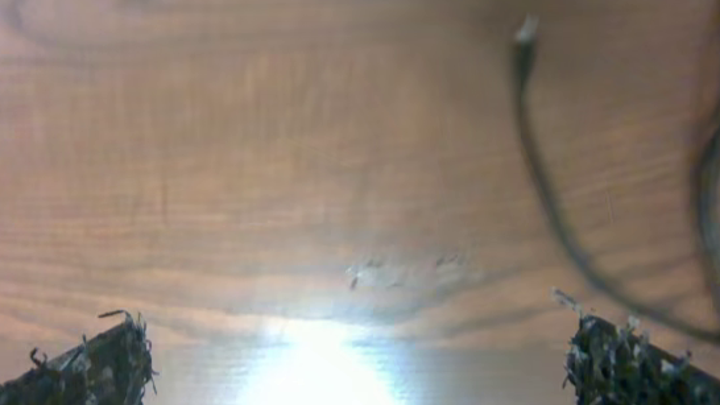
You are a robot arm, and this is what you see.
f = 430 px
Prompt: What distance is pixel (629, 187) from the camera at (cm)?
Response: 24.5 centimetres

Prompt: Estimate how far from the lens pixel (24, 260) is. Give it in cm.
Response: 31.4 centimetres

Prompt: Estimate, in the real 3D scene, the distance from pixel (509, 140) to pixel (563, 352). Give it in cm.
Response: 12.8 centimetres

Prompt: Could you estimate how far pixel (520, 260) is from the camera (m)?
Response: 0.255 metres

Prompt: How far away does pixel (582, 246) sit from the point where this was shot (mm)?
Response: 249 millimetres

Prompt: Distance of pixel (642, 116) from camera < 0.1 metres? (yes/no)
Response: No

